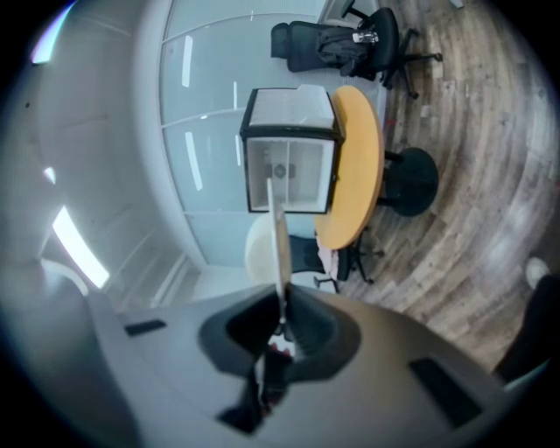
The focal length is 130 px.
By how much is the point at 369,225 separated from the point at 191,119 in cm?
217.7

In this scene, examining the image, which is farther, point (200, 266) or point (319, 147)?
point (200, 266)

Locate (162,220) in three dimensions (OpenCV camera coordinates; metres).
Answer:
(-1.830, -0.009, 1.614)

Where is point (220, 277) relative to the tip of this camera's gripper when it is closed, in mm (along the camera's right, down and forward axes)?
(-1048, 909, 1926)

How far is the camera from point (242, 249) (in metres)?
1.876

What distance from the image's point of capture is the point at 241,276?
206.9cm

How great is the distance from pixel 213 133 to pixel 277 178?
861 mm

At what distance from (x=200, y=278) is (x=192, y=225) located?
1015mm

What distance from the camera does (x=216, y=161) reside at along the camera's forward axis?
1.189m

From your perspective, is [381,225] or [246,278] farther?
[246,278]

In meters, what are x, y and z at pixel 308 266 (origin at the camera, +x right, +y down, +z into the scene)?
(0.326, 0.553, 1.559)

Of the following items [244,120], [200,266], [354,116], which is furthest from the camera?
[200,266]

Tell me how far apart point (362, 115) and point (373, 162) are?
0.193m

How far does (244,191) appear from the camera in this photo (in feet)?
4.509

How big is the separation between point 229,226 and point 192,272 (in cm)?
135.0

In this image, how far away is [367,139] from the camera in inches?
14.10

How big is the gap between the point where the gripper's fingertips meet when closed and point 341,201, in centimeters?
58.3

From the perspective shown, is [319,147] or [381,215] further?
[381,215]

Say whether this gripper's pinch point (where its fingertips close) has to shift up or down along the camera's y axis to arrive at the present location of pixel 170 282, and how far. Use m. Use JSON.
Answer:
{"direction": "down", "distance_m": 0.850}

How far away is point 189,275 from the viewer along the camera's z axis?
6.528 ft

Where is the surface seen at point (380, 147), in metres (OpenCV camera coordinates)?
(0.294, -0.222, 0.310)

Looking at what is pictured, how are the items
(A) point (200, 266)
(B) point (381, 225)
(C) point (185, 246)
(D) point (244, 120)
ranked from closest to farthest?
(D) point (244, 120) → (B) point (381, 225) → (C) point (185, 246) → (A) point (200, 266)

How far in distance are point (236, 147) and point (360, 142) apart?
1.095 m

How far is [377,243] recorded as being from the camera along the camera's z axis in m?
1.188

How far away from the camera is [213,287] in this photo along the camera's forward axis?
1.888 m

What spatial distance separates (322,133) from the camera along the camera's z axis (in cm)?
50.0

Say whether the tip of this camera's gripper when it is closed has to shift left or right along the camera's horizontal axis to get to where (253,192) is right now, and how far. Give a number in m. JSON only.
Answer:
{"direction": "left", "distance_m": 0.151}
